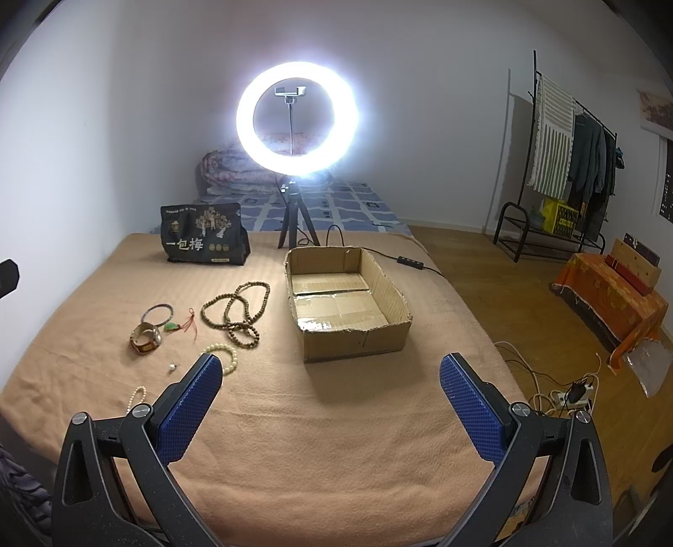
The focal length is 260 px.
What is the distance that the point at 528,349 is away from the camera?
80.5cm

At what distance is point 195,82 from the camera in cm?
89.9

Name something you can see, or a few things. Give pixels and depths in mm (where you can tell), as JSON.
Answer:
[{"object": "cardboard box", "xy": [353, 341], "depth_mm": 345}, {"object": "clothes rack", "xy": [525, 155]}]

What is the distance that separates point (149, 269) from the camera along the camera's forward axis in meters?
0.549

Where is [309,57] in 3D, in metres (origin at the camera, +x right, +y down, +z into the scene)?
(-0.141, -1.466, 1.236)

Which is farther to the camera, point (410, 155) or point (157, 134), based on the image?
point (410, 155)

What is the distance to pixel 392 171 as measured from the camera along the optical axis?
1.720 m

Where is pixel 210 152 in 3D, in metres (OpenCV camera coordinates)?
(-0.619, -0.653, 1.116)

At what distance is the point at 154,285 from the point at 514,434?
640 mm

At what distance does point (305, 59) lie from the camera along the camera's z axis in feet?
4.075

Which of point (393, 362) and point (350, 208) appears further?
point (350, 208)

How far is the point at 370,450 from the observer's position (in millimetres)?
249

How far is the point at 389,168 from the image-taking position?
1.704 m

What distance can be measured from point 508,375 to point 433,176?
69.22 inches

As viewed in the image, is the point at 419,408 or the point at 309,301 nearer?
the point at 419,408

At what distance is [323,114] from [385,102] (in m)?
1.352

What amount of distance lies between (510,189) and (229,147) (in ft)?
7.224

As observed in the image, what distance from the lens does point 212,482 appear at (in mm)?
194
